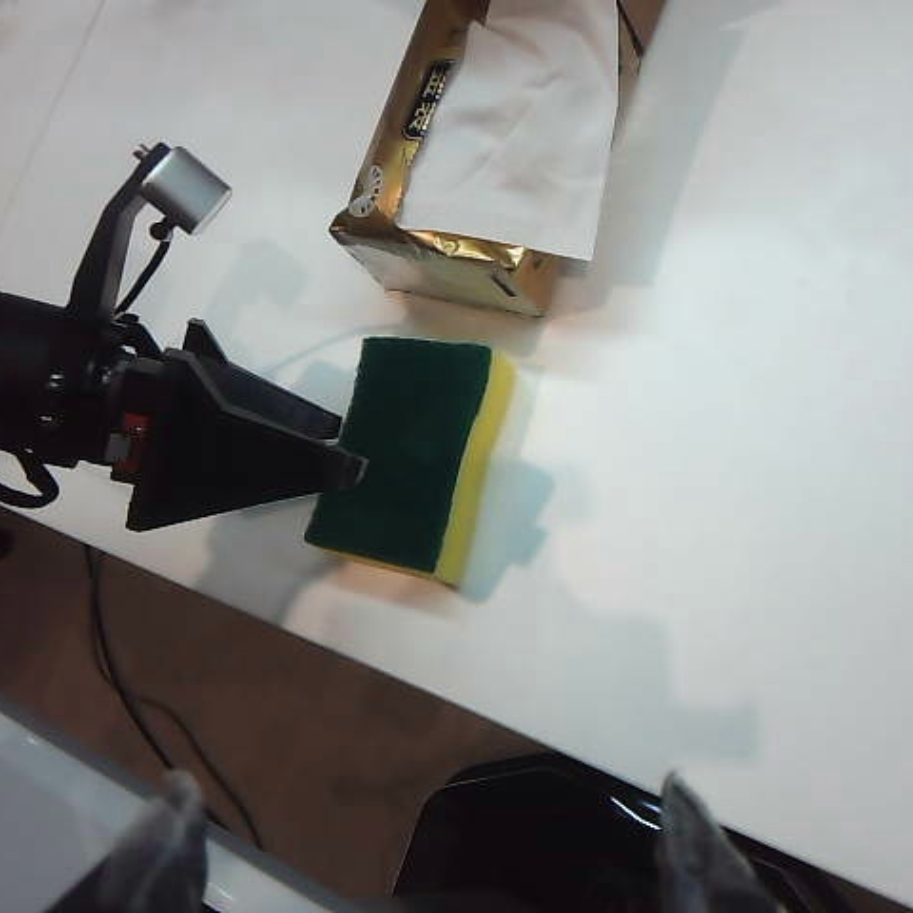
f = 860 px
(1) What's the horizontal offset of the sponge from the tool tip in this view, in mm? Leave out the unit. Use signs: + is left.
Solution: +44
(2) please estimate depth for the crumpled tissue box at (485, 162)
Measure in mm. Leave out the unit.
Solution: 371
